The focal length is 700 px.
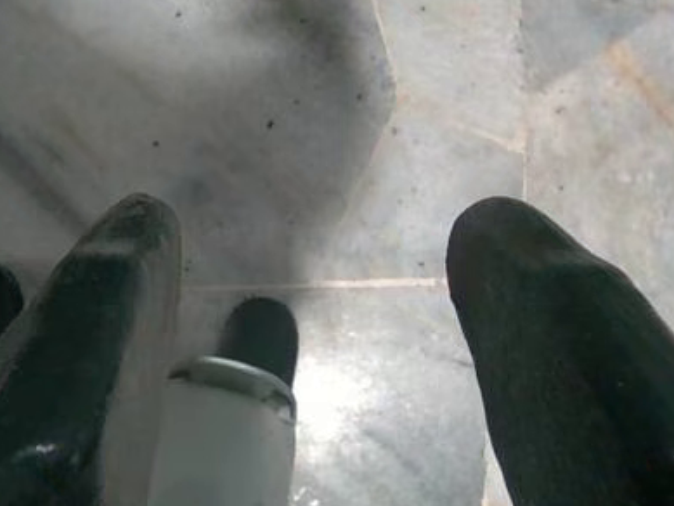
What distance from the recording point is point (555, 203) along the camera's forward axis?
0.658 meters

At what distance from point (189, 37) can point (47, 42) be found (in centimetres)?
13.7

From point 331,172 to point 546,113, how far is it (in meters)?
0.203

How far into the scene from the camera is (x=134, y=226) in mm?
84

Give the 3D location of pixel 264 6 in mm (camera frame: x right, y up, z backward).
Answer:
(-68, 232, -639)

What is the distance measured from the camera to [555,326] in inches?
2.91

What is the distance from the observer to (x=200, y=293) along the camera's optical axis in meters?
0.639

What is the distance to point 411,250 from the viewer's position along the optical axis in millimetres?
648

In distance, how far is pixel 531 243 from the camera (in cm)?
8.6

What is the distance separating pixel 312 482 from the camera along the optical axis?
0.652 metres

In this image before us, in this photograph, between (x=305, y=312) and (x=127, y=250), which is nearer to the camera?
(x=127, y=250)

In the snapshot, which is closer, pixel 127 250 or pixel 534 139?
pixel 127 250

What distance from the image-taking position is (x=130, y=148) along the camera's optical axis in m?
0.634

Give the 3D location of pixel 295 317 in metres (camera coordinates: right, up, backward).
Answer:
(-0.039, -0.058, -0.646)

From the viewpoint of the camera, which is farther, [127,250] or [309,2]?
[309,2]

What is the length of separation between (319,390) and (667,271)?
0.330 metres

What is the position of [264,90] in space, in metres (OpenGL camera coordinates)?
(-0.068, 0.150, -0.640)

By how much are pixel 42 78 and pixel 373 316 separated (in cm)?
38.0

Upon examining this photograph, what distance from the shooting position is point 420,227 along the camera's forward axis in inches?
25.51

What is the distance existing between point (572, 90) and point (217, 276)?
0.366 m

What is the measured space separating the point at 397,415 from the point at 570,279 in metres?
0.591
